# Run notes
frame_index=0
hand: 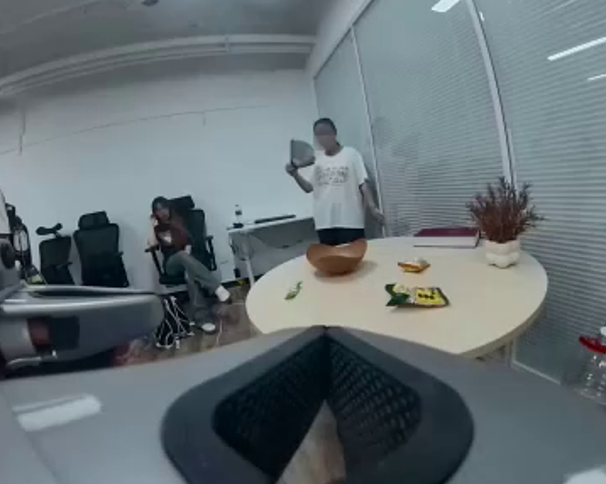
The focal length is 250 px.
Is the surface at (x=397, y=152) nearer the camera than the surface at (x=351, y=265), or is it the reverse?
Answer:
the surface at (x=351, y=265)
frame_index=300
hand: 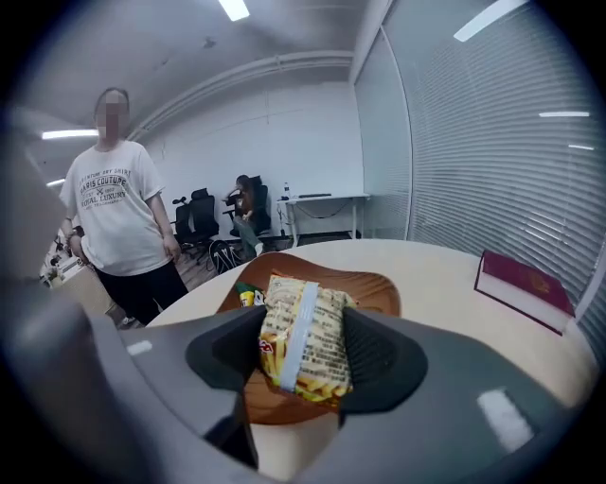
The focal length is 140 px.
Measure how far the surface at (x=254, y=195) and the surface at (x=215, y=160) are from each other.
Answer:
1.10 m
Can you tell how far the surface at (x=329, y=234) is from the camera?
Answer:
2.36 m
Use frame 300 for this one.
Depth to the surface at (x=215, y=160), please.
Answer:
2.09 m
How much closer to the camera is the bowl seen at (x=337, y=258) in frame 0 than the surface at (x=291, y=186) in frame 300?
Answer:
1.31 m
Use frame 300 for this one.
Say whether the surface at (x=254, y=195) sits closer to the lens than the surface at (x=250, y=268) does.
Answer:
nope
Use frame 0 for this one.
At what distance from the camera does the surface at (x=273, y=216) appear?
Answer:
2.98 m
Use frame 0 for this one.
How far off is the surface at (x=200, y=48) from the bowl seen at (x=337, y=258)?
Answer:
2.72 m
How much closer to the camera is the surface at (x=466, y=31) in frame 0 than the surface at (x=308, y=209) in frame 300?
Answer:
1.33 m
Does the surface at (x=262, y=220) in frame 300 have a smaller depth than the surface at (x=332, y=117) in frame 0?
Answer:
yep
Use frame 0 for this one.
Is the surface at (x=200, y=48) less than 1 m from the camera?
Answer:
nope
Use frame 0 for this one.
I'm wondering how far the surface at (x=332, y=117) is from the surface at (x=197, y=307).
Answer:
2.23 m
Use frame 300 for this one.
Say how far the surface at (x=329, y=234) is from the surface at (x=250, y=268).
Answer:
2.18 m
